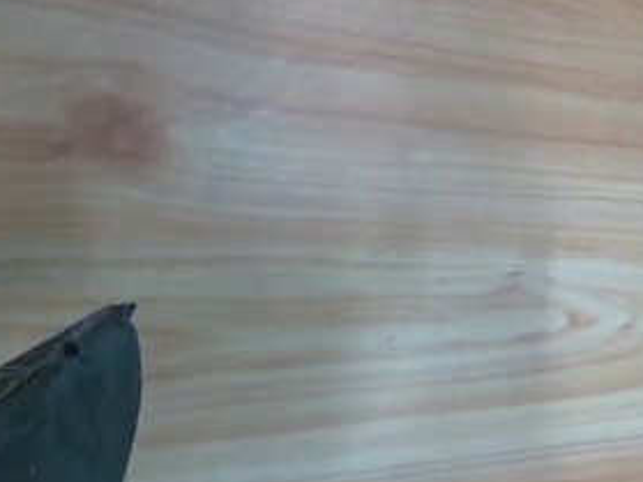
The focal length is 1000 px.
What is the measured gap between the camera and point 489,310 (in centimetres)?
19.5

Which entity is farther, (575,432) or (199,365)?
(575,432)

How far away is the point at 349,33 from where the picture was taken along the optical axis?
6.90 inches

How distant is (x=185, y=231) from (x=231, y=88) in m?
0.025

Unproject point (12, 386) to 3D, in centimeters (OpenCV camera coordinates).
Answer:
(-3.3, 1.5, 11.1)

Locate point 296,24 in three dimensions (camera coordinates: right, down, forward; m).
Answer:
(-0.004, -0.037, 0.172)

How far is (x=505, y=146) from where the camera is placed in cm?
19.2

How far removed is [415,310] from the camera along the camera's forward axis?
0.618ft

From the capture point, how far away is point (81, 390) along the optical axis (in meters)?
0.125

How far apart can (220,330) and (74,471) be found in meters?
0.053

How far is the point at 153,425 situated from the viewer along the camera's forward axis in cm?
17.1

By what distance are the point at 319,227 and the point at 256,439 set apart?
3.9cm

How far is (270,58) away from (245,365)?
5.3 cm

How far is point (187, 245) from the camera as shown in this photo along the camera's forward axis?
0.555 ft

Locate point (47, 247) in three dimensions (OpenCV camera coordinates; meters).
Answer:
(-0.042, 0.001, 0.160)

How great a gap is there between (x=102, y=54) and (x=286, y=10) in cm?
3.2

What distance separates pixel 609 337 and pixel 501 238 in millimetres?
36

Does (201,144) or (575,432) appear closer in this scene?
(201,144)

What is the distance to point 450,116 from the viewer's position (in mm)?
186

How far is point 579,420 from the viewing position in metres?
0.208
